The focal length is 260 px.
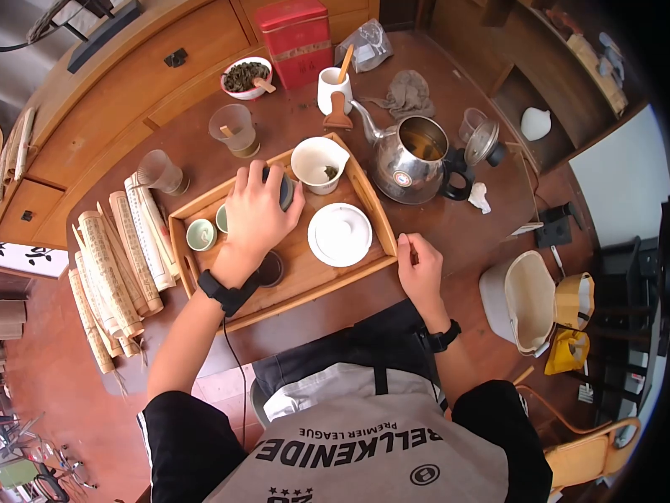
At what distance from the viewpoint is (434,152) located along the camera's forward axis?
1.405 feet

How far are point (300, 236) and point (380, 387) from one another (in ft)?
1.03

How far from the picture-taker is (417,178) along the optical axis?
1.284ft

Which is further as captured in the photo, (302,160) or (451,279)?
(451,279)

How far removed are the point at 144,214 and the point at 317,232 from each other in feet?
1.21

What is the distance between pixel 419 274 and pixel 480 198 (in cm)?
21.4

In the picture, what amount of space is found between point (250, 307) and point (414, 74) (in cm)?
62.3

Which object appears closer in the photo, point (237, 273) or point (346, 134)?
point (237, 273)

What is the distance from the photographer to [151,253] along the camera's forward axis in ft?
1.36

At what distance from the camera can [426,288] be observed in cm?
39.0

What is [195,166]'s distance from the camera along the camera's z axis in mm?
470

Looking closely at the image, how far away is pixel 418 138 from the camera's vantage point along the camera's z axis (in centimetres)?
42.0

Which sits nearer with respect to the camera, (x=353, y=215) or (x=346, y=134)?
(x=353, y=215)

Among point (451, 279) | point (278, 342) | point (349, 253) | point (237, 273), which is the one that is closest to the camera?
point (237, 273)

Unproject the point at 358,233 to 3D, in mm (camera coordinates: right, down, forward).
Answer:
(35, -27, 377)

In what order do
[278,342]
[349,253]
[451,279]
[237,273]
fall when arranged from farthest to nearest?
[451,279], [278,342], [349,253], [237,273]

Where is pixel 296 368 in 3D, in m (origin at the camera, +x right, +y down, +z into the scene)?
(-0.076, 0.248, 0.505)

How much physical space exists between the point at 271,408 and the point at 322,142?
539 mm

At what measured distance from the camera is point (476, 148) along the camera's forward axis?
270 mm

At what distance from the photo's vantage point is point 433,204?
459 mm

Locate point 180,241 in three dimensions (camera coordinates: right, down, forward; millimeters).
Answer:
(-284, -22, 417)

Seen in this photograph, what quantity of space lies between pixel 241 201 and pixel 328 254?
0.481ft

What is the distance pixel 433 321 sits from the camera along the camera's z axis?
402 millimetres
